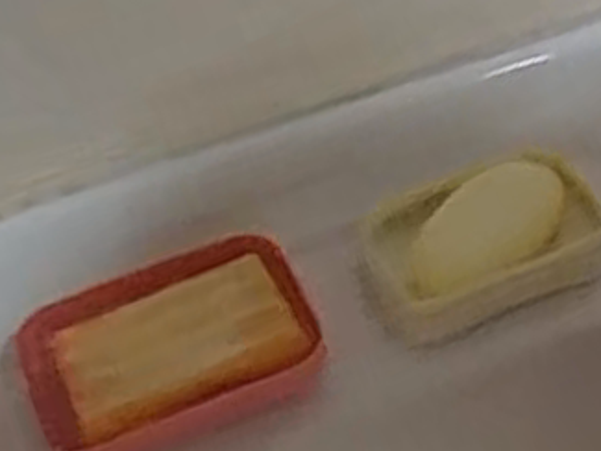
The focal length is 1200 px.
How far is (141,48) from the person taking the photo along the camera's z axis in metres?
0.594

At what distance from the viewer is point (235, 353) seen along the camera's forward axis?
55.8 cm

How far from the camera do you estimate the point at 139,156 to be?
0.623 meters

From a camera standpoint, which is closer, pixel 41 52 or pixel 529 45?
pixel 41 52

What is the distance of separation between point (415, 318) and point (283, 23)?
6.53 inches

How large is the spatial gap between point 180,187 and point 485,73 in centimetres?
17.5

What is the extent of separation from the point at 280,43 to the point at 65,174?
0.409 feet

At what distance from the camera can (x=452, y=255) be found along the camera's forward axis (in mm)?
568

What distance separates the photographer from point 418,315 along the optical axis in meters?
0.553

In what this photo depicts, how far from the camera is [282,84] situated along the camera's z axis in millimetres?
628

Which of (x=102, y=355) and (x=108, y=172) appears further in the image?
(x=108, y=172)

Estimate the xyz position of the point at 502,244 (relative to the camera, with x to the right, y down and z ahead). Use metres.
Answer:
(0.097, 0.009, 0.571)

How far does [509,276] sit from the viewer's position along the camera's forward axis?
0.562 m

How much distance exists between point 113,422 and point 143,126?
0.515 feet

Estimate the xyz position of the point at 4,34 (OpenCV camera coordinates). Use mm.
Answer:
(-132, -86, 569)

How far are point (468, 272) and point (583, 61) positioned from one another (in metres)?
0.171

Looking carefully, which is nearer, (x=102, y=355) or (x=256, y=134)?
(x=102, y=355)

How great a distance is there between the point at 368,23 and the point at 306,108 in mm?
55

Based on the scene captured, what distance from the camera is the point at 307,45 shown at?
619 millimetres

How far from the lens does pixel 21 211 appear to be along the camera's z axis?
24.26 inches

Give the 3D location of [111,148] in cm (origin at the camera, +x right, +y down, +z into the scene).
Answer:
(-9.3, -3.8, 61.7)
